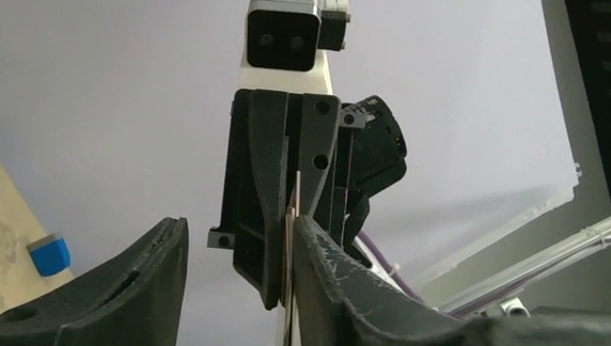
<question>Figure out whether the surface at 584,5 or the surface at 445,16 is nearer the camera.</question>
<answer>the surface at 445,16</answer>
<question>Figure out whether the surface at 353,222 or the surface at 68,174 is nearer the camera.</question>
<answer>the surface at 353,222</answer>
<question>Figure out whether the surface at 372,220 or the surface at 41,191 is nearer the camera.</question>
<answer>the surface at 41,191</answer>
<question>distance the surface at 353,222 and the surface at 445,16</question>
<answer>55.1 centimeters</answer>
<question>distance from camera to the surface at 429,126?</question>
<answer>85.1 centimeters</answer>
<question>Roughly how far is the surface at 372,220 from the surface at 584,5 in the actual scene?</question>
<answer>209.2 centimeters</answer>
